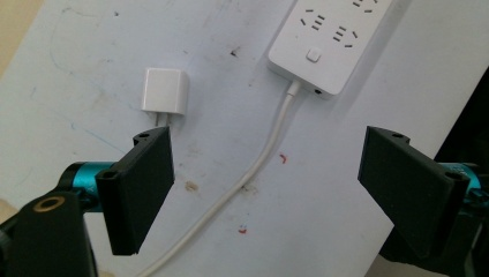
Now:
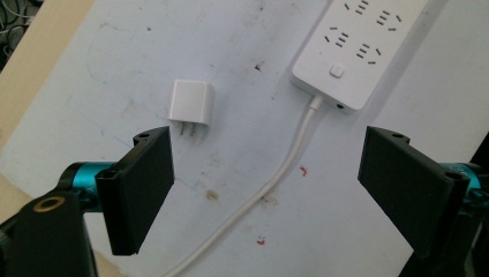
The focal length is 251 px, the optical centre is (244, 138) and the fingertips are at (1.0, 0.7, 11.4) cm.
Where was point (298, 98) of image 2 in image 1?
[275, 84]
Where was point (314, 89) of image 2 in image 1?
[291, 74]
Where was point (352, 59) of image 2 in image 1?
[328, 42]
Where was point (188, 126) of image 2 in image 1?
[163, 116]
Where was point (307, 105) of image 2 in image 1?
[285, 91]
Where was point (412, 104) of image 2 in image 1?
[389, 87]
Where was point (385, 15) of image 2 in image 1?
out of view
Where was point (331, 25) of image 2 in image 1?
[307, 8]
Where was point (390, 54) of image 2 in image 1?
[366, 37]
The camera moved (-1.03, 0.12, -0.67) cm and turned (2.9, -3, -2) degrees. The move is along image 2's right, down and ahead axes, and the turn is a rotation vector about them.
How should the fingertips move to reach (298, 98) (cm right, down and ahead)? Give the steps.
Same point in image 1: (275, 84)
Lens distortion: small
Without the rotation = (275, 84) rotated by (-2.9, 3, 2) degrees = (290, 98)
Disparity in x = 290 - 298 = -8 px, too small to triangulate
Estimated depth: about 29.9 cm
Right of the camera = (x - centre x) * depth / focal length = (298 - 244) * 29.9 / 251 = 6.4 cm
Down from the camera = (y - centre y) * depth / focal length = (98 - 138) * 29.9 / 251 = -4.8 cm
Offset = (right, down, depth) - fingertips = (6.4, -4.8, 29.9) - (1.0, 0.7, 11.4) = (5.4, -5.5, 18.5) cm
Between the fingers? no
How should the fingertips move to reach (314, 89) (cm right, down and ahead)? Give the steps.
Same point in image 1: (291, 74)
Lens distortion: small
Without the rotation = (291, 74) rotated by (-2.9, 3, 2) degrees = (306, 89)
Disparity in x = 306 - 314 = -8 px, too small to triangulate
Estimated depth: about 27.4 cm
Right of the camera = (x - centre x) * depth / focal length = (314 - 244) * 27.4 / 251 = 7.6 cm
Down from the camera = (y - centre y) * depth / focal length = (89 - 138) * 27.4 / 251 = -5.3 cm
Offset = (right, down, depth) - fingertips = (7.6, -5.3, 27.4) - (1.0, 0.7, 11.4) = (6.6, -6.0, 16.0) cm
Between the fingers? no
